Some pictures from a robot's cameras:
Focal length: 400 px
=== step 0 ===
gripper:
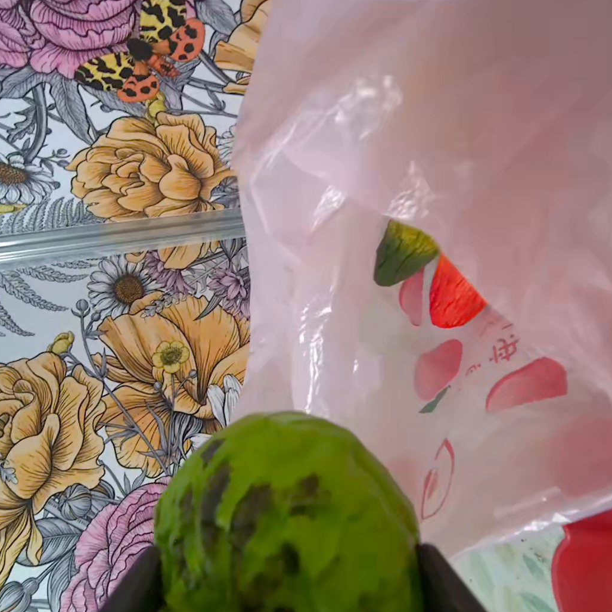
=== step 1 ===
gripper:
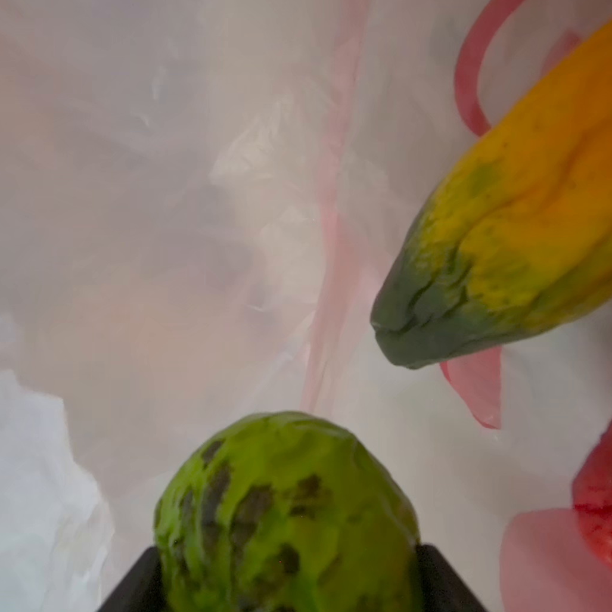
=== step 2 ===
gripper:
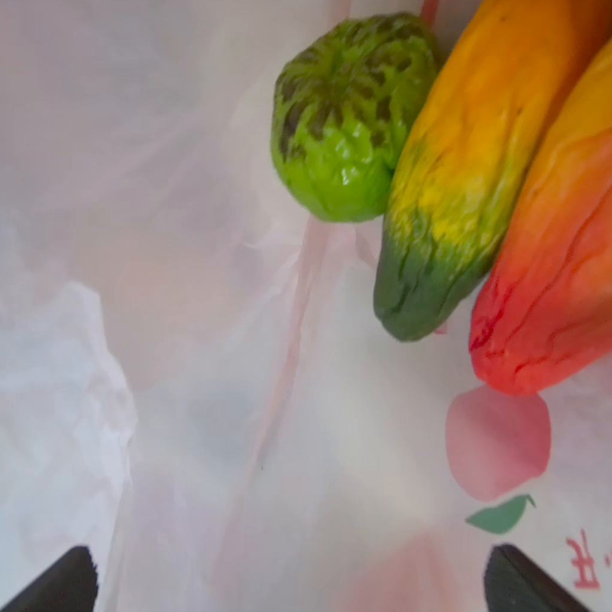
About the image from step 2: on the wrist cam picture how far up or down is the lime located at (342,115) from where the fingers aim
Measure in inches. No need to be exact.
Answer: 4 inches up.
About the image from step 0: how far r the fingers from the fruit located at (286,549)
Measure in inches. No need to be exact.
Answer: Around 1 inch.
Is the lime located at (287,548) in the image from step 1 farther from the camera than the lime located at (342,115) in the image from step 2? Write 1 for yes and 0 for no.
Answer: 0
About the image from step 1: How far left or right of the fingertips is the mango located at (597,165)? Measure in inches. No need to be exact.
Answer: 2 inches right.
